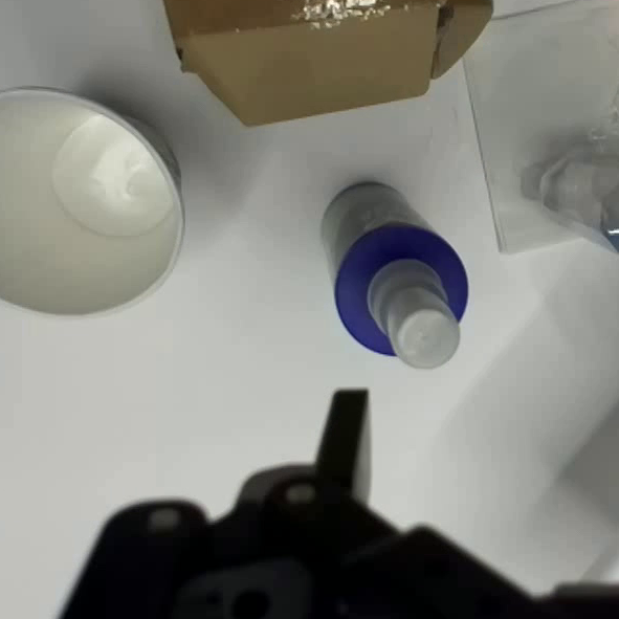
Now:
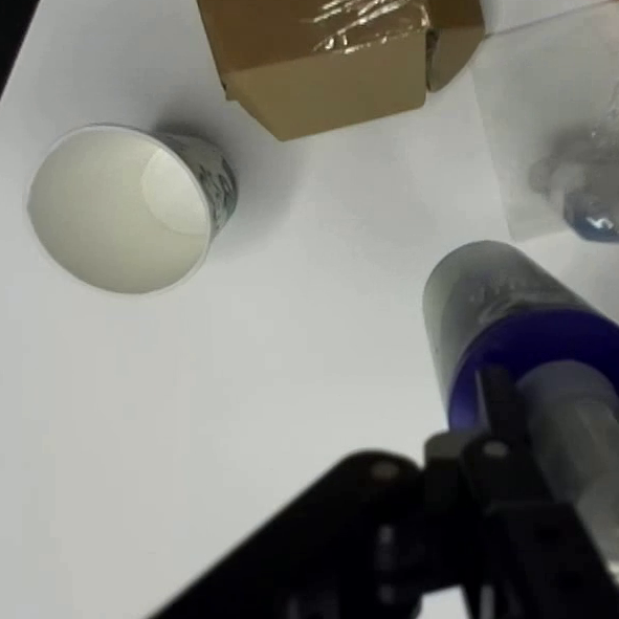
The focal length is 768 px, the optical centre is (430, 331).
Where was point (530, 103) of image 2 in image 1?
[526, 99]
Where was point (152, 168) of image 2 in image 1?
[70, 153]
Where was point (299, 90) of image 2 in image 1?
[277, 66]
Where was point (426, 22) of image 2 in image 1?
out of view
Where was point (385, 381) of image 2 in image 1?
hidden
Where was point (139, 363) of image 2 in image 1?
[41, 396]
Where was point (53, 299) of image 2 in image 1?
out of view
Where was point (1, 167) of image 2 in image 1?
out of view
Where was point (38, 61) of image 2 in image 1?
out of view
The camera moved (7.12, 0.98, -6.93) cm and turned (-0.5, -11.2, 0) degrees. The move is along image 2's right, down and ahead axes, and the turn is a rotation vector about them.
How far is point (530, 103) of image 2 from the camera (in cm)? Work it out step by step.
In image 1: (526, 99)
Lens distortion: small
Without the rotation = (526, 99) rotated by (0.5, 11.2, 0) degrees = (685, 81)
Disparity in x = 685 − 530 = 155 px
Pixels from centre = 685 − 430 = 255 px
Depth = (focal length × move right − pixels from centre × move ahead) ÷ disparity = (768 × 7.12 − 255 × (-6.93)) ÷ 155 = (5468.16 − (-1767.15)) ÷ 155 = 7235.31 ÷ 155 = 46.7 cm
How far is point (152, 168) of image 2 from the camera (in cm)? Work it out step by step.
In image 1: (70, 153)
Lens distortion: small
Without the rotation = (70, 153) rotated by (0.5, 11.2, 0) degrees = (239, 158)
Disparity in x = 239 − 152 = 87 px
Pixels from centre = 239 − 430 = -191 px
Depth = (focal length × move right − pixels from centre × move ahead) ÷ disparity = (768 × 7.12 − (-191) × (-6.93)) ÷ 87 = (5468.16 − 1323.63) ÷ 87 = 4144.53 ÷ 87 = 47.6 cm
